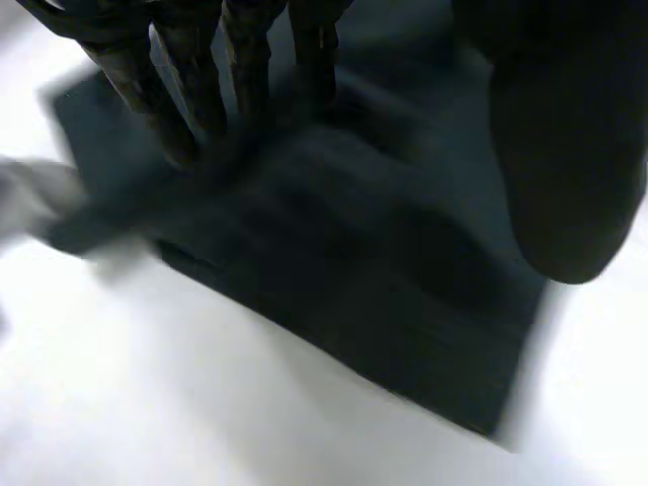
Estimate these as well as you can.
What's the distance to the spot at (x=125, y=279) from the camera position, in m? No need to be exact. around 0.25 m
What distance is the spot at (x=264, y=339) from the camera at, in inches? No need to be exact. around 8 in
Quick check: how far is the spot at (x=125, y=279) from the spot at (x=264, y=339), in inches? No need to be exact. around 4 in
